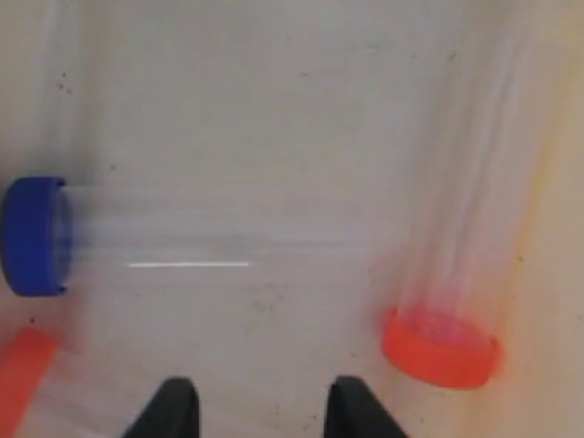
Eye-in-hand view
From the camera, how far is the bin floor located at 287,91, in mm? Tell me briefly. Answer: 214 mm.
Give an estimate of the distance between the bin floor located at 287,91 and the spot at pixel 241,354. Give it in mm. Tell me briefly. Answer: Roughly 85 mm in a straight line.
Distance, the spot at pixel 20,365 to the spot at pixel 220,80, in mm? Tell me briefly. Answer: roughly 105 mm
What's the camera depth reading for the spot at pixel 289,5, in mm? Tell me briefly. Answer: Roughly 208 mm from the viewpoint.
